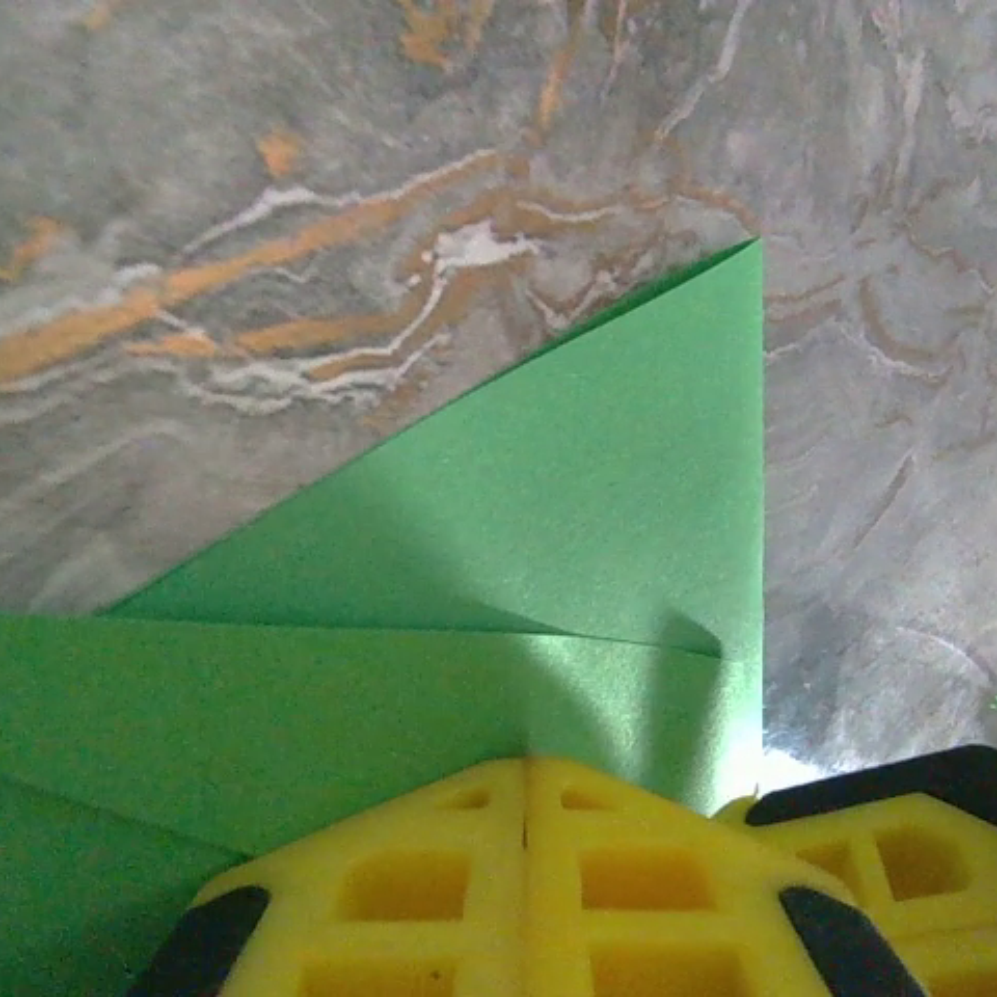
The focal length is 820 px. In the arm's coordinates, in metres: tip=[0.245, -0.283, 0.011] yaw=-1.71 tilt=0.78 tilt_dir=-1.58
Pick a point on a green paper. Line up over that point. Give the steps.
Green paper: at (559, 518)
Spot straight below the gripper: (511, 801)
Error right in the image ≈ 0.006 m
Error up in the image ≈ 0.034 m
Image right, in the arm's axes = (cos(yaw), sin(yaw)) = (cos(-1.71), sin(-1.71)) = (-0.139, -0.990)
Image up, in the arm's axes = (-sin(yaw), cos(yaw)) = (0.990, -0.139)
Move = error right * image right + error up * image up = 0.006 * (-0.139, -0.990) + 0.034 * (0.990, -0.139) = (0.033, -0.011) m
Goal = tip + move = (0.245, -0.283) + (0.033, -0.011) = (0.278, -0.294) m
Distance to move = sqrt(0.033^2 + (-0.011)^2) = 0.035 m
Lined up before moving (within 0.02 m)? 0.035 >= 0.02, so no
